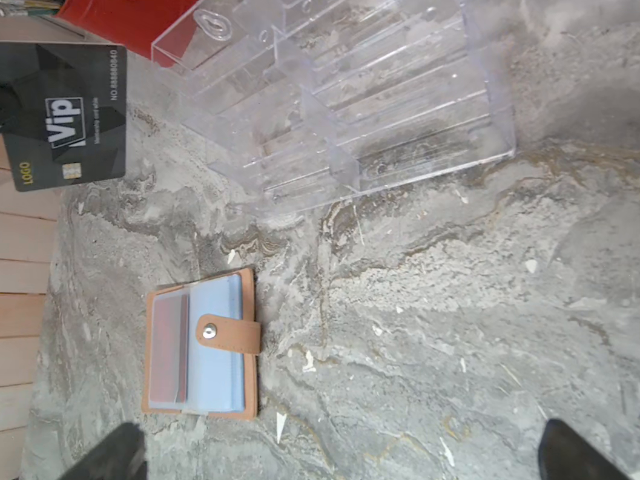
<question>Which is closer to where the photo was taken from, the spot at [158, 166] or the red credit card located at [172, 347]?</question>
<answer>the red credit card located at [172, 347]</answer>
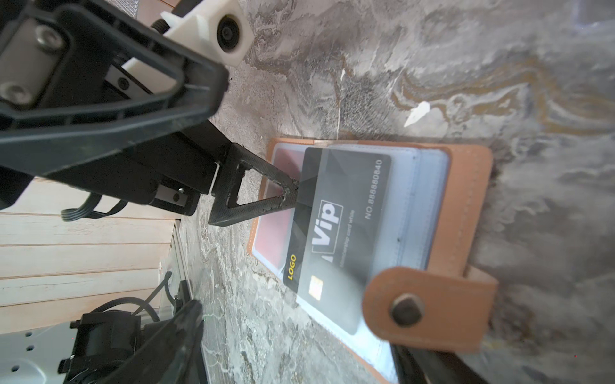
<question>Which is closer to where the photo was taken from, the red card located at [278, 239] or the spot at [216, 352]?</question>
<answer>the red card located at [278, 239]</answer>
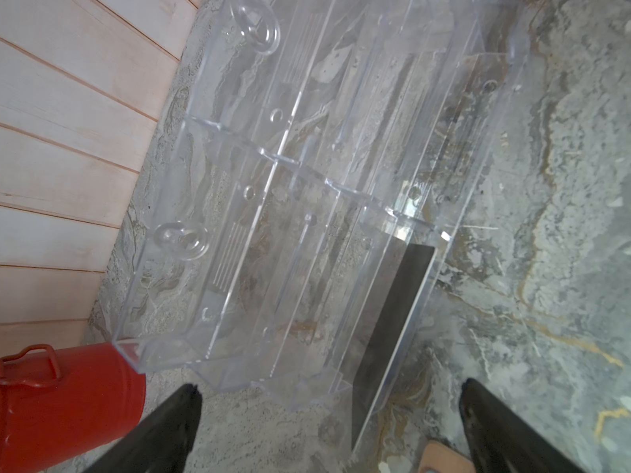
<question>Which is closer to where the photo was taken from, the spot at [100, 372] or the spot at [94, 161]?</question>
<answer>the spot at [100, 372]</answer>
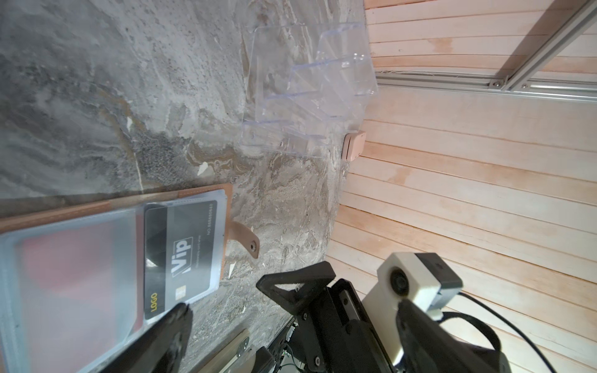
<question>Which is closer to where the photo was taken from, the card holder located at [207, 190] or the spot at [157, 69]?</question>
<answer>the spot at [157, 69]</answer>
